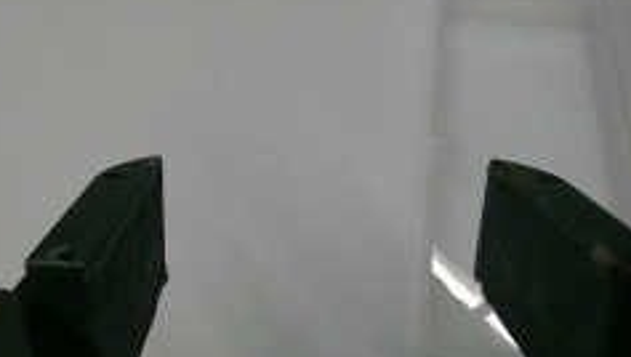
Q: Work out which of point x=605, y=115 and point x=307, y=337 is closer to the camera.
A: point x=307, y=337
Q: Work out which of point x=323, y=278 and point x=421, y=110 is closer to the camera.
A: point x=323, y=278
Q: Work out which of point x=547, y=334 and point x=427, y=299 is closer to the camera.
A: point x=547, y=334
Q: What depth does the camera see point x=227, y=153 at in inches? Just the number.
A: 9.5
